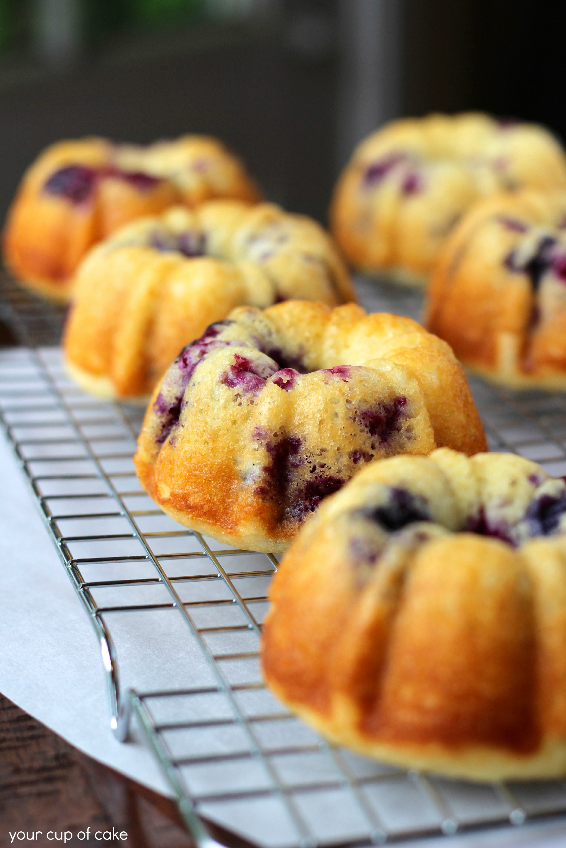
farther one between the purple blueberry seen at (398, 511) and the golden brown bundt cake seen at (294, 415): golden brown bundt cake
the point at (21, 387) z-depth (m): 0.576
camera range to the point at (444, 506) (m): 0.373
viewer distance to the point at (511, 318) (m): 0.552
